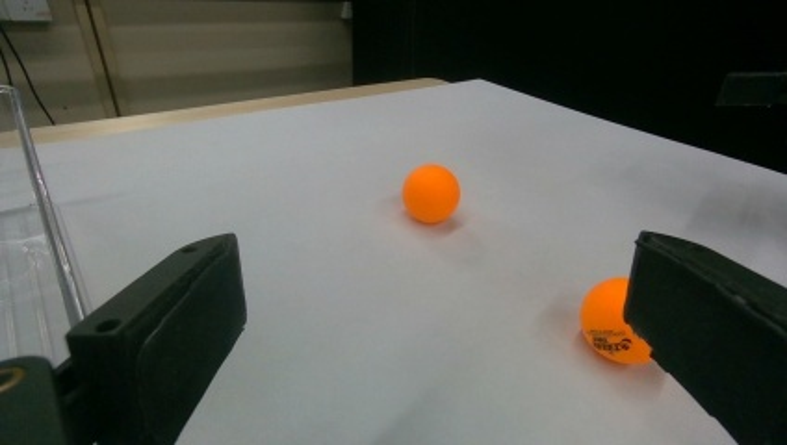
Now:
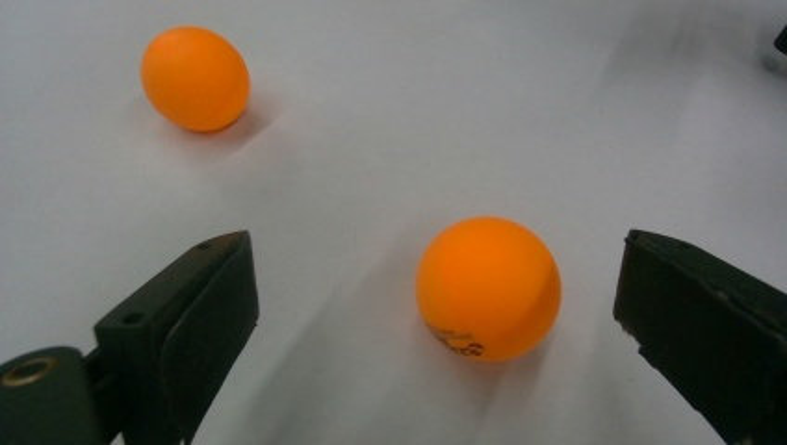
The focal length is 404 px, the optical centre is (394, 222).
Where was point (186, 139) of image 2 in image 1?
[413, 226]
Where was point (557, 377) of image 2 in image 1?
[675, 392]
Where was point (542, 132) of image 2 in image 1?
hidden
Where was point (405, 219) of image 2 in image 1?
[557, 289]
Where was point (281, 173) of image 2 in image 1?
[473, 252]
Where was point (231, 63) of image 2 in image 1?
[454, 186]
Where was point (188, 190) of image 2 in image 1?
[419, 252]
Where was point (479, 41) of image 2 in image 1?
[591, 198]
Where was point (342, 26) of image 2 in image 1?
[496, 178]
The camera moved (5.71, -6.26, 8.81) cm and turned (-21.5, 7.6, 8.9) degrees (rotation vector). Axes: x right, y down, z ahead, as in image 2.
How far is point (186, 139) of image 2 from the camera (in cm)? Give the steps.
In image 1: (413, 226)
Lens distortion: small
Without the rotation = (413, 226) rotated by (21.5, -7.6, -8.9) degrees = (346, 69)
Disparity in x = 346 - 186 = 160 px
Pixels from centre = 346 - 394 = -48 px
Depth = (focal length × move right - pixels from centre × move ahead) / disparity = (404 × 5.71 - (-48) × 8.81) / 160 = (2306.84 - (-422.88)) / 160 = 2729.72 / 160 = 17.1 cm
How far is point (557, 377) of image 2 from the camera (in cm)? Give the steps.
In image 1: (675, 392)
Lens distortion: small
Without the rotation = (675, 392) rotated by (21.5, -7.6, -8.9) degrees = (597, 191)
Disparity in y = 191 - 377 = -186 px
Pixels from centre = 191 - 222 = -31 px
Depth = (focal length × move down - pixels from centre × move ahead) / disparity = (404 × (-6.26) - (-31) × 8.81) / (-186) = (-2529.04 - (-273.11)) / (-186) = -2255.93 / (-186) = 12.1 cm
